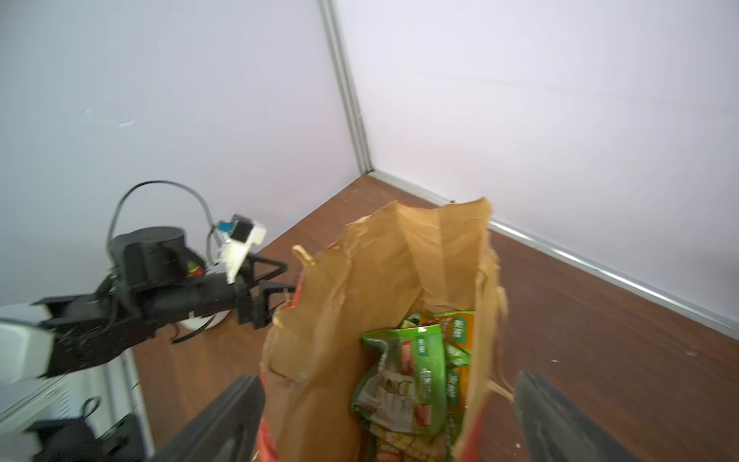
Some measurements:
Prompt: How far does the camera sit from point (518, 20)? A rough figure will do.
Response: about 37 cm

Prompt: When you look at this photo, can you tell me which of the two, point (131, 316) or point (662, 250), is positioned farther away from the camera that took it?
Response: point (662, 250)

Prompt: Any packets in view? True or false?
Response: true

